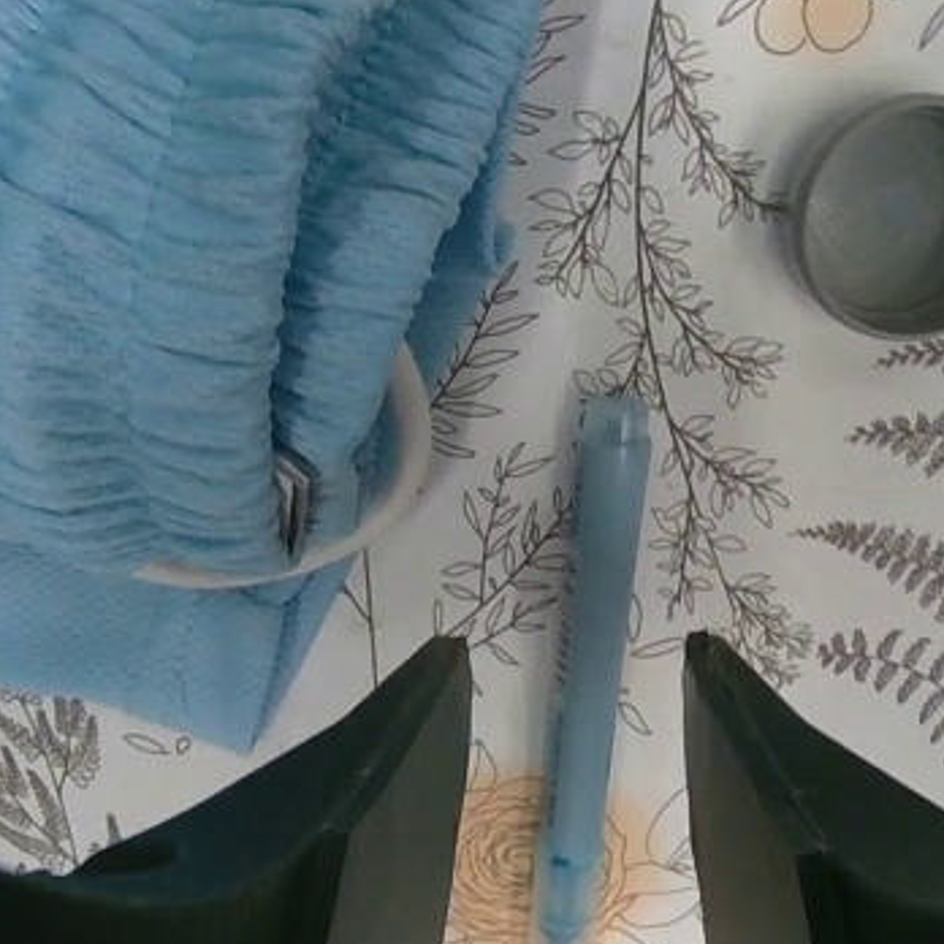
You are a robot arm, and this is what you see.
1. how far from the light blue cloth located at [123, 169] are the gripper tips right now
Around 3.3 inches, I'd say.
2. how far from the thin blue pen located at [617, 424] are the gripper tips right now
Around 1.4 inches, I'd say.
